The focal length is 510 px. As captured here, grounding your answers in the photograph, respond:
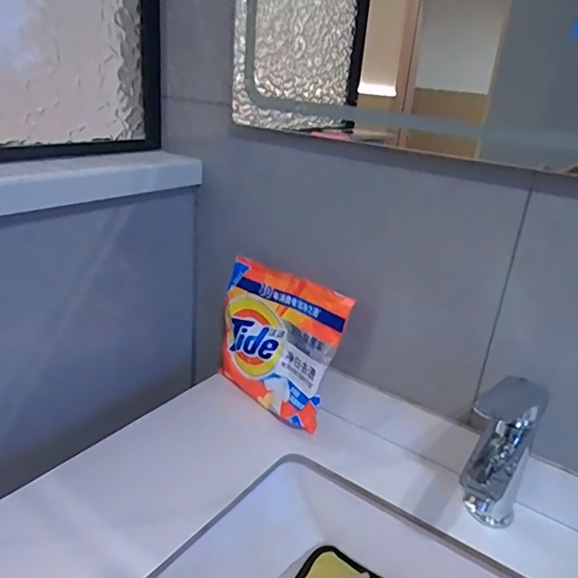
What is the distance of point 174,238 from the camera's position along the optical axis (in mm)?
727

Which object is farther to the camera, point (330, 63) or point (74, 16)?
point (330, 63)

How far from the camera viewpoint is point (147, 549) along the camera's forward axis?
474 millimetres

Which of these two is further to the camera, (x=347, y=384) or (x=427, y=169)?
(x=347, y=384)

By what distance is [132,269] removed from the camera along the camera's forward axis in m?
0.700

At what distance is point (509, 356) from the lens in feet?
1.783

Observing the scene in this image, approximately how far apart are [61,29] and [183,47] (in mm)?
165

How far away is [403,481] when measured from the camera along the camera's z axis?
59.0 centimetres

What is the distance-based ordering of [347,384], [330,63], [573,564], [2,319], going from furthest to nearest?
[330,63], [347,384], [2,319], [573,564]

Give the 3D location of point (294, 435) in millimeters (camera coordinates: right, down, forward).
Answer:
(7, 183, 642)

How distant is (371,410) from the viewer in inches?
25.47

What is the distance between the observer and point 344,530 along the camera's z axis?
0.605 meters

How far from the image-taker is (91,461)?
572 millimetres

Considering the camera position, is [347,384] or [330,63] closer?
[347,384]

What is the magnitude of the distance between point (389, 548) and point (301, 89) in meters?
0.819

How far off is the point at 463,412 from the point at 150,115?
1.907 ft

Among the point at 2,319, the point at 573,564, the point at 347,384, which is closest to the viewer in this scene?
the point at 573,564

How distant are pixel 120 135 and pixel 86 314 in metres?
0.255

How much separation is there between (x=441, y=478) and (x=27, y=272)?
1.744 feet

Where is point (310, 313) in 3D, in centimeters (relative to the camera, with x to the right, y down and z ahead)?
(2.6, 3.0, 63.3)

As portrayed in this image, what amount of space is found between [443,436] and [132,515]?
1.155 ft

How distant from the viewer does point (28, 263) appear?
579mm

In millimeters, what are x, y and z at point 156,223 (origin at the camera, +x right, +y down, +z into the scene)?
(-179, -89, 693)
